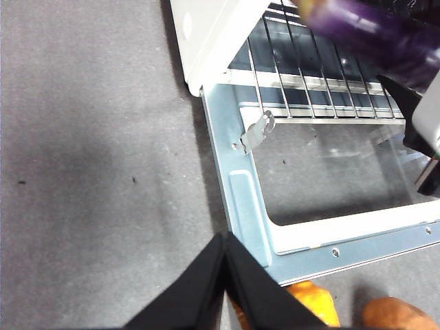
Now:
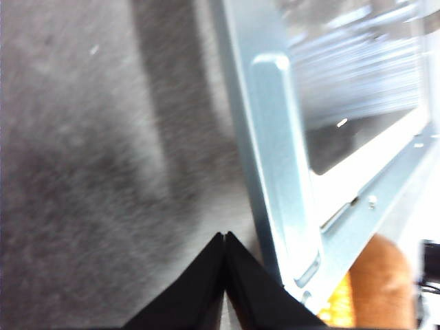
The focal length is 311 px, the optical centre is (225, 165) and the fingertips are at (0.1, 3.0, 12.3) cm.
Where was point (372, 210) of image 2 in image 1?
[335, 257]
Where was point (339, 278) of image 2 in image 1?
[290, 279]
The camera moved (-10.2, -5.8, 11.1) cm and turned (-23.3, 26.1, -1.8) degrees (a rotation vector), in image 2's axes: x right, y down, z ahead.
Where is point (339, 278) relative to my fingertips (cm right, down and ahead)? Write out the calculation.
Same point in image 1: (290, 279)
Lens distortion: small
Without the rotation = (290, 279) rotated by (23.3, -26.1, 1.8) degrees = (143, 146)
Parallax in x = 143 - 339 = -196 px
Pixels from centre = 143 - 225 = -82 px
Depth = (focal length × move right - pixels from centre × move ahead) / parallax = (311 × (-10.2) - (-82) × 11.1) / (-196) = (-3172.2 - (-910.2)) / (-196) = -2262 / (-196) = 11.5 cm
Right of the camera = (x - centre x) × depth / focal length = (339 - 225) × 11.5 / 311 = 4.2 cm
Down from the camera = (y - centre y) × depth / focal length = (278 - 165) × 11.5 / 311 = 4.2 cm
Offset = (right, down, depth) - fingertips = (4.2, 4.2, 11.5) - (0.1, 3.0, 12.3) = (4.1, 1.2, -0.8) cm
Would the fingertips close on that exact spot? maybe
